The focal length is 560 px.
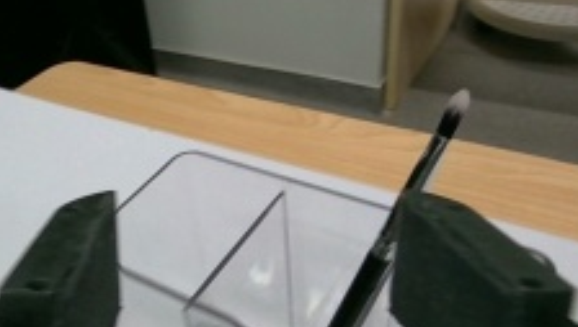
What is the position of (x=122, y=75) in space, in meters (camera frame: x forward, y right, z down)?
(0.528, -0.160, -0.085)

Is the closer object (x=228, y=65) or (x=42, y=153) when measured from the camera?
(x=42, y=153)

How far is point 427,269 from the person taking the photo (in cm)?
9.4

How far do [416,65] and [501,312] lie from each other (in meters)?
1.611

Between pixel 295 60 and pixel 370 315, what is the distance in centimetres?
140.7

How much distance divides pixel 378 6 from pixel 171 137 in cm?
107.4

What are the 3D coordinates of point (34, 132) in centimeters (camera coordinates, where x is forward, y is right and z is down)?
(41.8, -19.9, -2.5)

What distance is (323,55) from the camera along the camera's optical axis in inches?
59.25

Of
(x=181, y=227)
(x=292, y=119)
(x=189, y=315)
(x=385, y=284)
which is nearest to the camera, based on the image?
(x=189, y=315)

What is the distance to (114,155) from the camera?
1.272 feet

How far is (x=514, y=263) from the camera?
82mm

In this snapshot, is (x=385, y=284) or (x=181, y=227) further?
(x=181, y=227)

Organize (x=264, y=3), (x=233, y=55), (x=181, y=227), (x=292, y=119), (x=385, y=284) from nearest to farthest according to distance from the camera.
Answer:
(x=385, y=284) < (x=181, y=227) < (x=292, y=119) < (x=264, y=3) < (x=233, y=55)

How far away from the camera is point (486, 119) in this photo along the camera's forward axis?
1477mm

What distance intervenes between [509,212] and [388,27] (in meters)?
1.106

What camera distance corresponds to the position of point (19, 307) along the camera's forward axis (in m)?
0.065

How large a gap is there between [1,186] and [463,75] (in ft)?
4.873

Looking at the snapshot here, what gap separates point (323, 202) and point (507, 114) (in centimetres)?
140.9

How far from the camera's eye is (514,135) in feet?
4.673

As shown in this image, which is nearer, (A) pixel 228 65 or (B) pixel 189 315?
(B) pixel 189 315

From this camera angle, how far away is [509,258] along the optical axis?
83mm

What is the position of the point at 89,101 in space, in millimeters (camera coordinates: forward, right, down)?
(487, -179, -56)

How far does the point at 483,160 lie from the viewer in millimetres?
392
